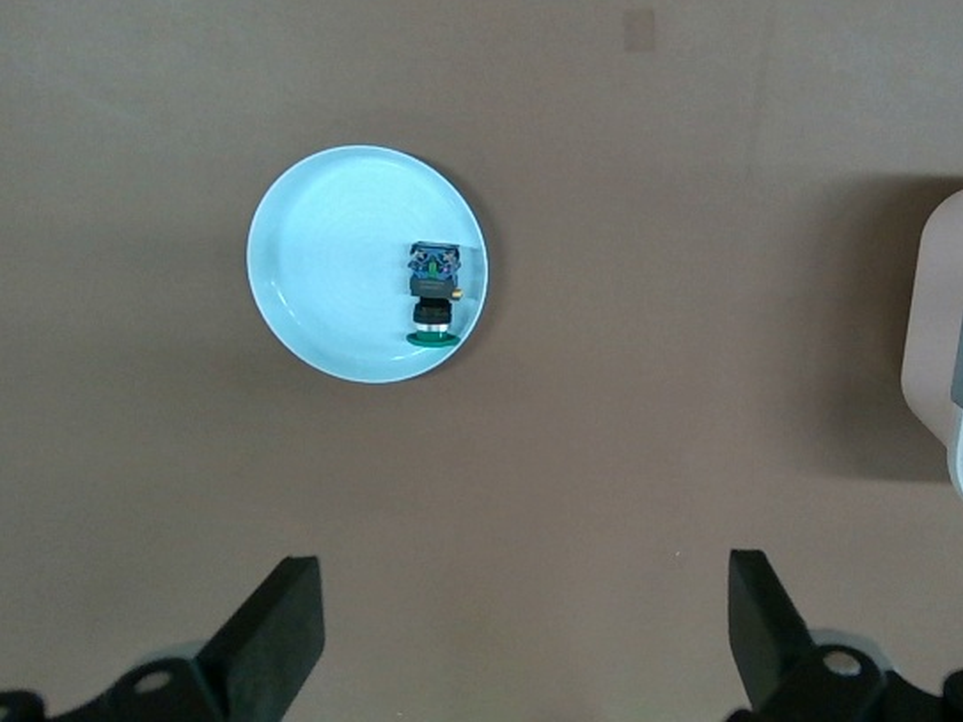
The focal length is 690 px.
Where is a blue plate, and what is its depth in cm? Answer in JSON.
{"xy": [337, 224], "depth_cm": 53.7}
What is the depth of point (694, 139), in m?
0.52
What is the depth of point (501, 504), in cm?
59.2
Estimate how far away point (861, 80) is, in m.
0.51
